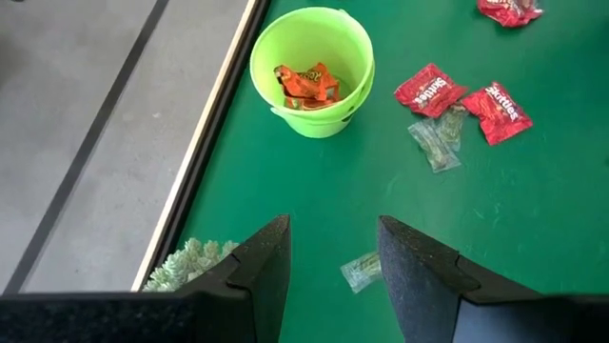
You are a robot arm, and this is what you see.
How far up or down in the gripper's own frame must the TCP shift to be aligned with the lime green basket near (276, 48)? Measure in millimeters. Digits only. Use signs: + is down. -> -74
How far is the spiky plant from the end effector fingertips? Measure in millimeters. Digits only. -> 256
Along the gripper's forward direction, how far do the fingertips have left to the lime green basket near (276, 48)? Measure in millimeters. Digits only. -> 346
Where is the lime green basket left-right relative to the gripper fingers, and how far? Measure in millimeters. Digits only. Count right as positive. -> -52
